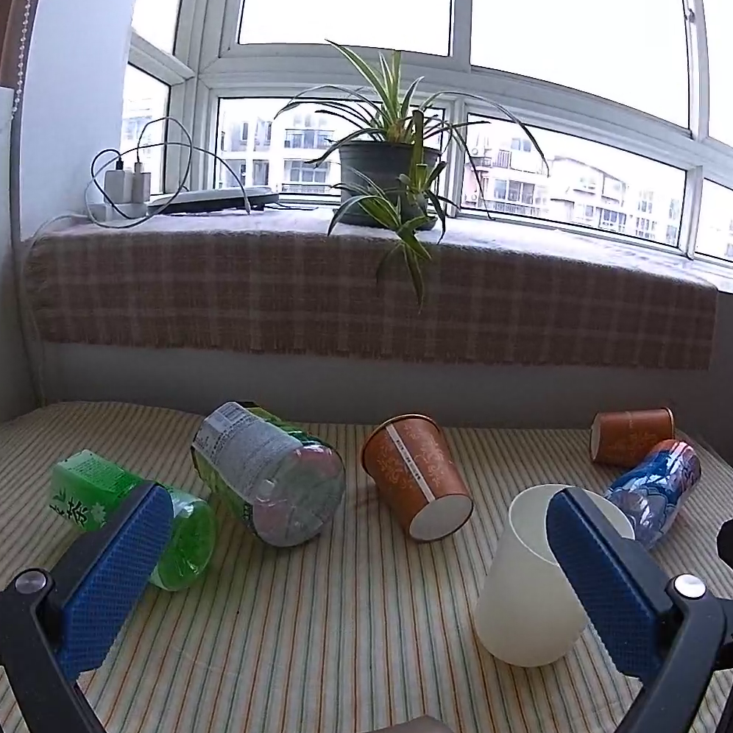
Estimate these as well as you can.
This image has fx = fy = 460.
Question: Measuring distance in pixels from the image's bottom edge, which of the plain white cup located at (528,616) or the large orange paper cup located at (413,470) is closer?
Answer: The plain white cup.

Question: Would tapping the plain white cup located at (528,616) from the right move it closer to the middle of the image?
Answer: Yes.

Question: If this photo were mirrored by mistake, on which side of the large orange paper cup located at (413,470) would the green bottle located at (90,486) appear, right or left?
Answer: Right.

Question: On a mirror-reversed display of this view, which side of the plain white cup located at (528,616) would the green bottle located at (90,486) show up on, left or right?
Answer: Right.

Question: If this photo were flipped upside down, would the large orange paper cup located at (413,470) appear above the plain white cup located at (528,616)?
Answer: No.

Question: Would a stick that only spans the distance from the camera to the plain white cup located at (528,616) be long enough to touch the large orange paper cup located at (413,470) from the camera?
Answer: No.

